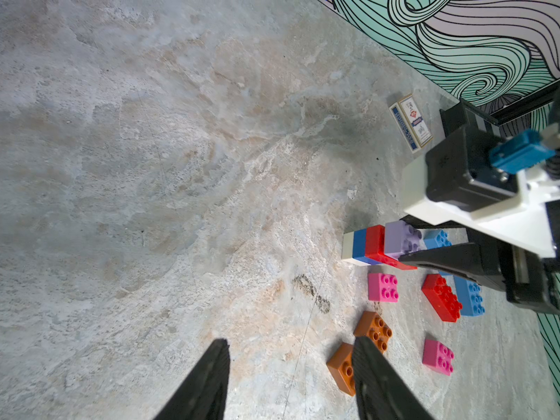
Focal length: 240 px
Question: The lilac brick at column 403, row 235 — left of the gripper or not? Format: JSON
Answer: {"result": false}

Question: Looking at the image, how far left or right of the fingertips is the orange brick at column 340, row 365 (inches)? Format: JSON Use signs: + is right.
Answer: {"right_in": 2.0}

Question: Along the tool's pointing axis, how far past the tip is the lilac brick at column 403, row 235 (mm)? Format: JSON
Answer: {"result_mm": 145}

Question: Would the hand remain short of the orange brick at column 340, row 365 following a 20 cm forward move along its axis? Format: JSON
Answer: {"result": false}

